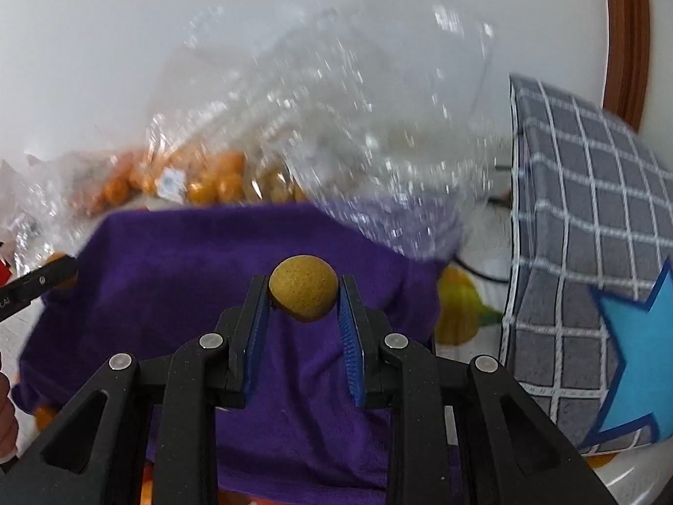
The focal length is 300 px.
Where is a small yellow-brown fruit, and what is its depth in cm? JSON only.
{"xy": [304, 285], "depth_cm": 11.3}
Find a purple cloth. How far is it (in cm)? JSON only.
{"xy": [157, 279], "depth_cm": 25.5}
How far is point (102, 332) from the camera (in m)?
0.21
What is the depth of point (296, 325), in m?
0.20
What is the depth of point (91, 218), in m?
0.35
